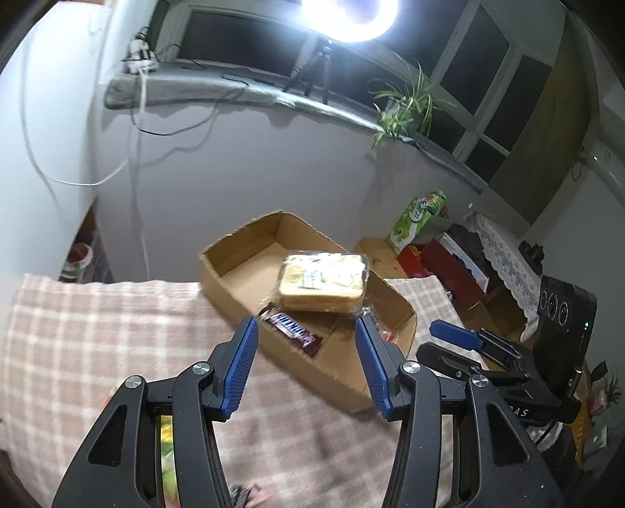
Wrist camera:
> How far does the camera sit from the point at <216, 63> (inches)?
The distance between the lens and the point at <216, 63> is 34.1 inches.
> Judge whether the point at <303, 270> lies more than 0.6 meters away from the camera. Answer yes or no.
No
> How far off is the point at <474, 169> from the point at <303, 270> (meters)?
The 3D distance between the point at <303, 270> and the point at <474, 169> comes to 2.262 meters.
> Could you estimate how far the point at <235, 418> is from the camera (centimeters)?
The camera sees the point at <235, 418> at a depth of 20.2 centimeters.
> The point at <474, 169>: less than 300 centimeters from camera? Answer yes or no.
Yes
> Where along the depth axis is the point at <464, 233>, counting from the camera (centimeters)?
Relative to the camera, the point at <464, 233> sits at a depth of 104.3 centimeters.
